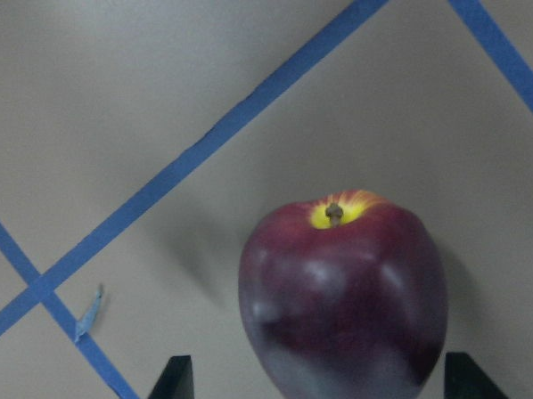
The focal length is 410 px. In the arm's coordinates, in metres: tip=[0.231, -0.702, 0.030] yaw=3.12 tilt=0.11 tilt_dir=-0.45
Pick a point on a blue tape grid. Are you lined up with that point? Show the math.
Blue tape grid: at (41, 289)
Going straight down, the gripper lands at: (316, 363)
Offset right in the image ≈ -0.139 m
Offset up in the image ≈ 0.019 m
Image right, in the arm's axes = (cos(yaw), sin(yaw)) = (cos(3.12), sin(3.12)) = (-1.000, 0.022)
Image up, in the arm's axes = (-sin(yaw), cos(yaw)) = (-0.022, -1.000)
Move = offset right × image right + offset up × image up = -0.139 × (-1.000, 0.022) + 0.019 × (-0.022, -1.000) = (0.139, -0.022) m
Target = tip + move = (0.231, -0.702) + (0.139, -0.022) = (0.370, -0.724) m
Length of the move = √(0.139² + (-0.022)²) = 0.141 m
Lined up (within 0.02 m)? 0.141 ≥ 0.02, so no
